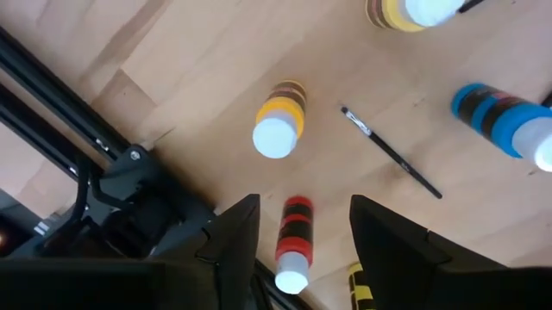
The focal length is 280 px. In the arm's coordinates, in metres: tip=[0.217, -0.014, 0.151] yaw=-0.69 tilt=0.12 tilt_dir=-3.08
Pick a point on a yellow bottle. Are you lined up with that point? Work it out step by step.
Yellow bottle: pixel (278, 128)
Going straight down, the gripper lands at: (305, 131)
Offset right in the picture ≈ -0.016 m
Offset up in the picture ≈ 0.009 m
Picture right, in the arm's axes = (cos(yaw), sin(yaw)) = (cos(-0.69), sin(-0.69)) = (0.771, -0.637)
Picture up, in the arm's axes = (-sin(yaw), cos(yaw)) = (0.637, 0.771)
Move = offset right × picture right + offset up × picture up = -0.016 × (0.771, -0.637) + 0.009 × (0.637, 0.771) = (-0.007, 0.017) m
Target = tip + move = (0.217, -0.014) + (-0.007, 0.017) = (0.210, 0.003) m
Length of the move = √((-0.007)² + 0.017²) = 0.018 m
Lined up (within 0.02 m)? 0.018 < 0.02, so yes
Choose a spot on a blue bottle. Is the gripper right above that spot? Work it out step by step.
Blue bottle: pixel (510, 120)
Going straight down, the gripper lands at: (305, 131)
Offset right in the picture ≈ 0.130 m
Offset up in the picture ≈ 0.011 m
Picture right, in the arm's axes = (cos(yaw), sin(yaw)) = (cos(-0.69), sin(-0.69)) = (0.771, -0.637)
Picture up, in the arm's axes = (-sin(yaw), cos(yaw)) = (0.637, 0.771)
Move = offset right × picture right + offset up × picture up = 0.130 × (0.771, -0.637) + 0.011 × (0.637, 0.771) = (0.107, -0.074) m
Target = tip + move = (0.217, -0.014) + (0.107, -0.074) = (0.324, -0.088) m
Length of the move = √(0.107² + (-0.074)²) = 0.130 m
Lined up (within 0.02 m)? 0.130 ≥ 0.02, so no
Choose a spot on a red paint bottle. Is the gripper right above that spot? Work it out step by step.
Red paint bottle: pixel (294, 232)
Going straight down, the gripper lands at: (305, 131)
Offset right in the picture ≈ -0.007 m
Offset up in the picture ≈ -0.105 m
Picture right, in the arm's axes = (cos(yaw), sin(yaw)) = (cos(-0.69), sin(-0.69)) = (0.771, -0.637)
Picture up, in the arm's axes = (-sin(yaw), cos(yaw)) = (0.637, 0.771)
Move = offset right × picture right + offset up × picture up = -0.007 × (0.771, -0.637) + (-0.105) × (0.637, 0.771) = (-0.072, -0.076) m
Target = tip + move = (0.217, -0.014) + (-0.072, -0.076) = (0.145, -0.090) m
Length of the move = √((-0.072)² + (-0.076)²) = 0.105 m
Lined up (within 0.02 m)? 0.105 ≥ 0.02, so no
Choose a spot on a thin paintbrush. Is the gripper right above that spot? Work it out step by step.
Thin paintbrush: pixel (392, 155)
Going straight down, the gripper lands at: (305, 131)
Offset right in the picture ≈ 0.085 m
Offset up in the picture ≈ -0.046 m
Picture right, in the arm's axes = (cos(yaw), sin(yaw)) = (cos(-0.69), sin(-0.69)) = (0.771, -0.637)
Picture up, in the arm's axes = (-sin(yaw), cos(yaw)) = (0.637, 0.771)
Move = offset right × picture right + offset up × picture up = 0.085 × (0.771, -0.637) + (-0.046) × (0.637, 0.771) = (0.036, -0.090) m
Target = tip + move = (0.217, -0.014) + (0.036, -0.090) = (0.253, -0.104) m
Length of the move = √(0.036² + (-0.090)²) = 0.097 m
Lined up (within 0.02 m)? 0.097 ≥ 0.02, so no
